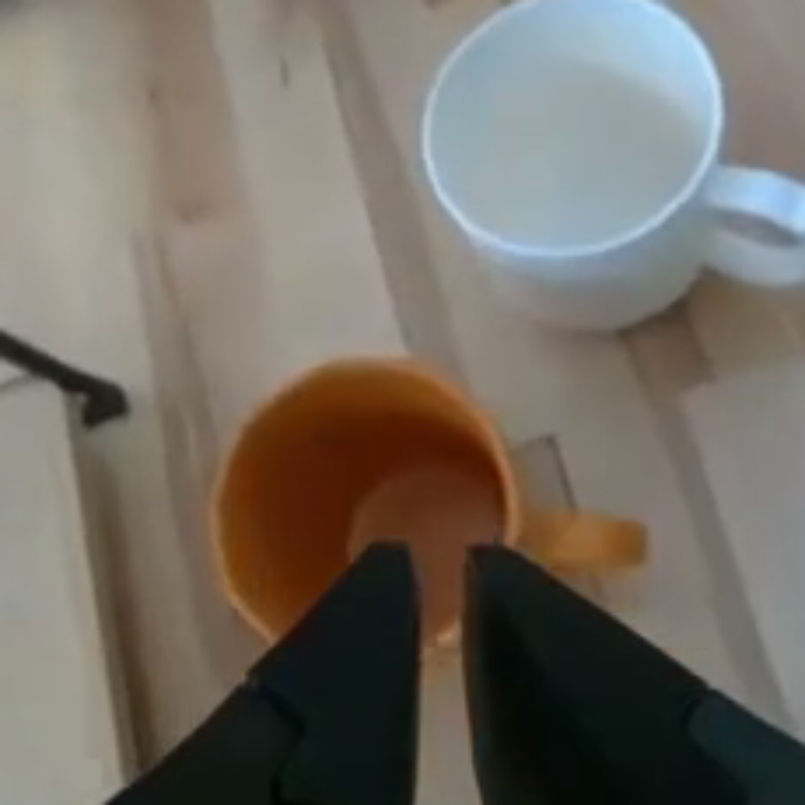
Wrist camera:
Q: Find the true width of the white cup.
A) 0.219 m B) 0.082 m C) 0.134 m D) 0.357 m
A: B) 0.082 m
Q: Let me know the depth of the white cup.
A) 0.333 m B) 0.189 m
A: A) 0.333 m
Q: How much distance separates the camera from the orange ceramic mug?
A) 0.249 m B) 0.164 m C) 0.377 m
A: C) 0.377 m
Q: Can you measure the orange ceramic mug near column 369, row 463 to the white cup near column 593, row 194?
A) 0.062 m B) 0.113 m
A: B) 0.113 m
